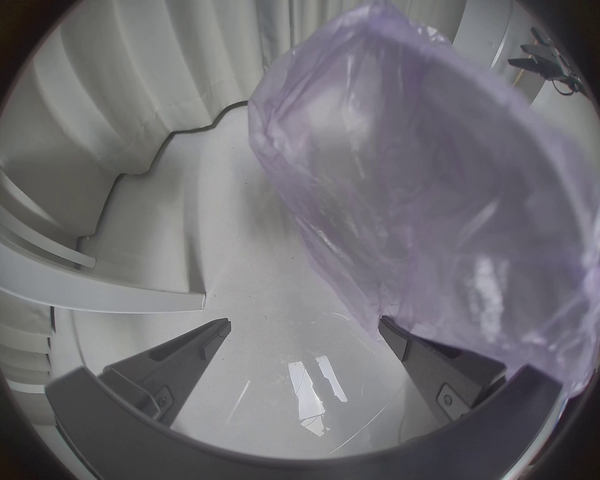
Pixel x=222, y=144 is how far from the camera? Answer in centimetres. Approx. 33.2 centimetres.
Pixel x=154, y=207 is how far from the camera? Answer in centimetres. Approx. 27.1 centimetres.
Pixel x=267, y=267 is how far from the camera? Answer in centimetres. Approx. 24.0 centimetres.
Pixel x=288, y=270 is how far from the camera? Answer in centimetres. Approx. 24.0 centimetres.
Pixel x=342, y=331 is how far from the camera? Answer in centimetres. Approx. 21.1 centimetres.
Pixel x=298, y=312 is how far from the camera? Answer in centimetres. Approx. 21.9 centimetres.
